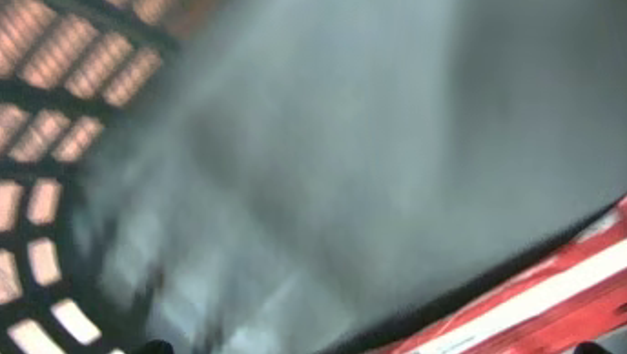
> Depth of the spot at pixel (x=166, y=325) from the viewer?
I'd say 0.271 meters.
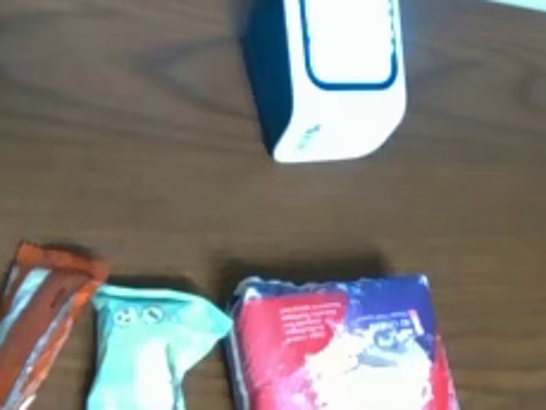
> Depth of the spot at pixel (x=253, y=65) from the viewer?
I'd say 0.545 meters.
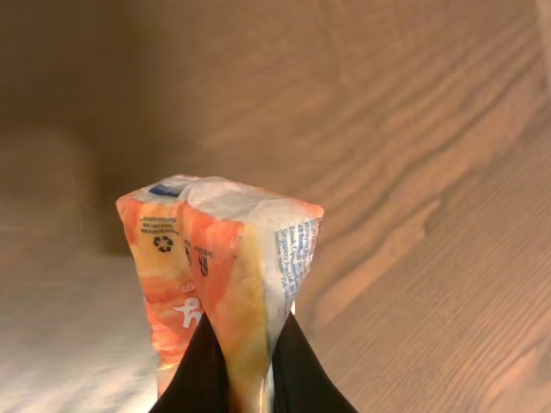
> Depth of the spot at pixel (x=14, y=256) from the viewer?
I'd say 0.125 meters.
